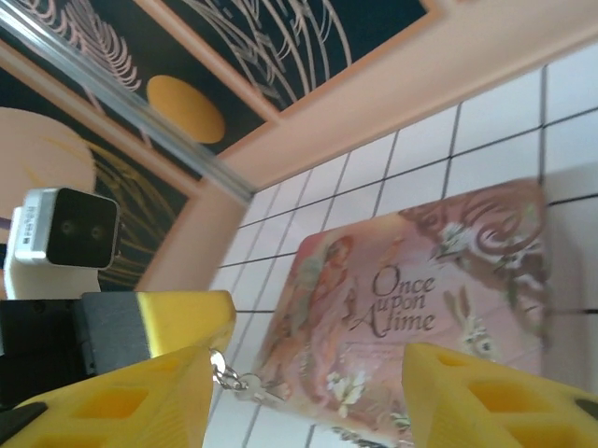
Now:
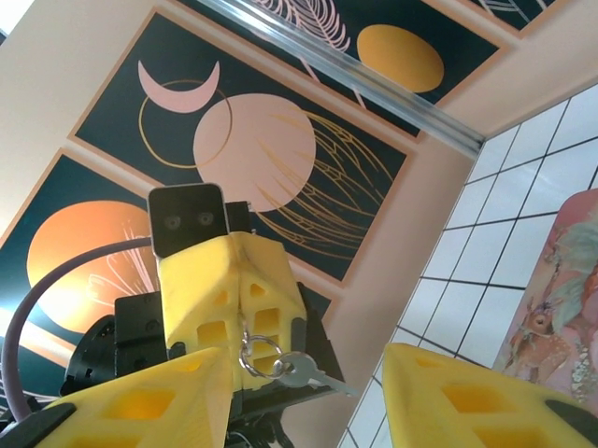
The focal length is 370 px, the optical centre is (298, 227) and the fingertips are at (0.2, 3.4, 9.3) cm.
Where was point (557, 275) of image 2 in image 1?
[294, 294]
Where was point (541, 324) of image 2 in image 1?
[284, 330]
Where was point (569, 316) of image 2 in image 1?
[300, 322]
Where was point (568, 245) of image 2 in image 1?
[302, 272]
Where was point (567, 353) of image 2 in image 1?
[298, 347]
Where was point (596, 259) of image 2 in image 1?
[316, 279]
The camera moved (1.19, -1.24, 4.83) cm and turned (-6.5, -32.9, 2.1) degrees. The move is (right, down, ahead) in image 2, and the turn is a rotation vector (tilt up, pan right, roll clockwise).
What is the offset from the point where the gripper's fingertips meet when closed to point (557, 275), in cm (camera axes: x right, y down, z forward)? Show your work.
In image 1: (294, 294)
Lens distortion: small, but there's too little parallax to triangulate reliably
Estimated depth ≈ 26.4 cm
Right of the camera ≈ 18.7 cm
Down from the camera ≈ 3.5 cm
From the fingertips = (right, down, depth) − fingertips = (18.7, 3.5, 26.4) − (0.2, 3.4, 9.3) = (18.5, 0.1, 17.1) cm
Between the fingers? no
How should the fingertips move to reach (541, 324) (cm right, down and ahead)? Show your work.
In image 1: (284, 330)
Lens distortion: small
Corrected for the turn = (284, 330) rotated by (6.5, 32.9, -2.1) degrees = (519, 294)
Parallax in y = 294 − 324 = -30 px
Pixels from centre = 294 − 227 = 67 px
Depth = (focal length × move down − pixels from centre × move ahead) / parallax = (370 × (-1.24) − 67 × 4.83) / (-30) = (-458.8 − 323.61) / (-30) = -782.41 / (-30) = 26.1 cm
Right of the camera ≈ 17.3 cm
Down from the camera ≈ 6.9 cm
From the fingertips = (right, down, depth) − fingertips = (17.3, 6.9, 26.1) − (0.2, 3.4, 9.3) = (17.1, 3.5, 16.8) cm
Between the fingers? no
